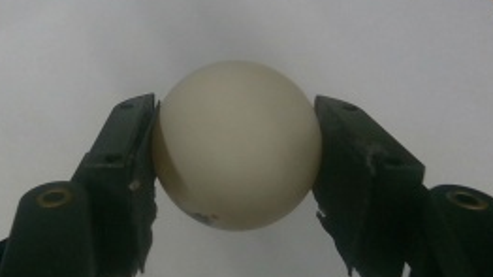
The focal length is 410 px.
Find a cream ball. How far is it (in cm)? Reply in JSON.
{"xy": [234, 142], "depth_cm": 8.7}
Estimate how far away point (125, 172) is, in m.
0.075
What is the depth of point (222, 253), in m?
0.227
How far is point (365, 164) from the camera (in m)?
0.075
